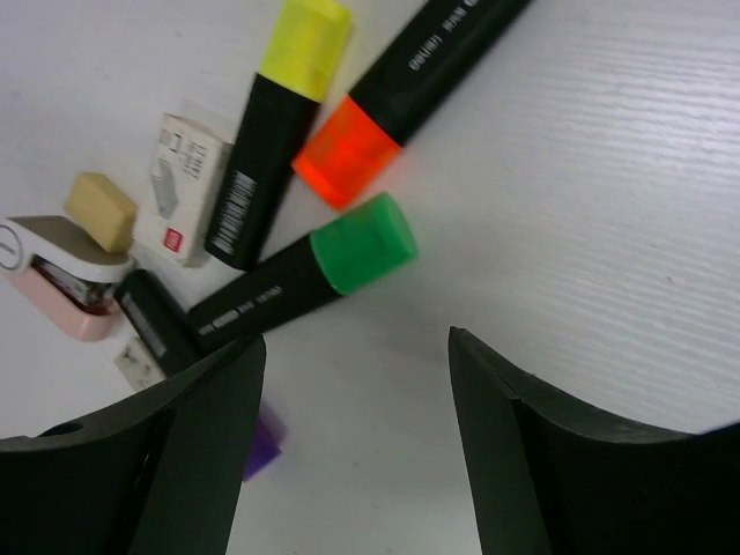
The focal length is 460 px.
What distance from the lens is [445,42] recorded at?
0.141 meters

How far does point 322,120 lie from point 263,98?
23 mm

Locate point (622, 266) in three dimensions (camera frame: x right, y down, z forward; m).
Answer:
(0.081, -0.005, 0.147)

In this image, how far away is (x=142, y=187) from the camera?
0.207 meters

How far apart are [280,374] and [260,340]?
2.29 inches

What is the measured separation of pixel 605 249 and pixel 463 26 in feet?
0.274

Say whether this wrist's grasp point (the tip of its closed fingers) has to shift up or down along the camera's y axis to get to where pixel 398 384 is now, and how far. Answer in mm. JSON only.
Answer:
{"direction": "down", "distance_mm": 22}

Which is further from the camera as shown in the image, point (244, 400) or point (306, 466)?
point (306, 466)

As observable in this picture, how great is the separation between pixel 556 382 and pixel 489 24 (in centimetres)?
12.0

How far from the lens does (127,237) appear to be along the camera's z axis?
0.684 feet

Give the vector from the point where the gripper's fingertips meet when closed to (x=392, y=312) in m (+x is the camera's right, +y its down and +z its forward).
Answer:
(0.013, -0.007, 0.027)

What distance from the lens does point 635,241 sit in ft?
0.475

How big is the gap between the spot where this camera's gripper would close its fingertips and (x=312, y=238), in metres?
0.043

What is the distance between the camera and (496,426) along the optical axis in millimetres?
94

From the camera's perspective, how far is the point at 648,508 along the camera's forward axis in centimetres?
4.8

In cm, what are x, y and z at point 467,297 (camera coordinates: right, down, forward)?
(3.5, 0.6, 16.6)

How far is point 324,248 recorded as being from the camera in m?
0.164

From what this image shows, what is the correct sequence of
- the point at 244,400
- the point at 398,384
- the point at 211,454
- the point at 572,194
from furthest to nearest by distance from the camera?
the point at 398,384, the point at 572,194, the point at 244,400, the point at 211,454

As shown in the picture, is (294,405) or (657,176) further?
(294,405)

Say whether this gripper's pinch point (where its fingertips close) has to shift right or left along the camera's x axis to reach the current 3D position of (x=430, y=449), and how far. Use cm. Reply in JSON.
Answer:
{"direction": "right", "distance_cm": 2.8}

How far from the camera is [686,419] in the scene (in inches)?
5.83

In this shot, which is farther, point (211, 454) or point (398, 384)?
point (398, 384)

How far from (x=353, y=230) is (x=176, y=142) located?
82 millimetres

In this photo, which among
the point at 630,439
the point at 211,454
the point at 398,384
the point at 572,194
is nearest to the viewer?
the point at 630,439

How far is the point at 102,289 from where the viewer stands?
209 millimetres

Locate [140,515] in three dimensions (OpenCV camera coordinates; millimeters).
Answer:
(-36, 36, 70)

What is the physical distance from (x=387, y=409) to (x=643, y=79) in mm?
144
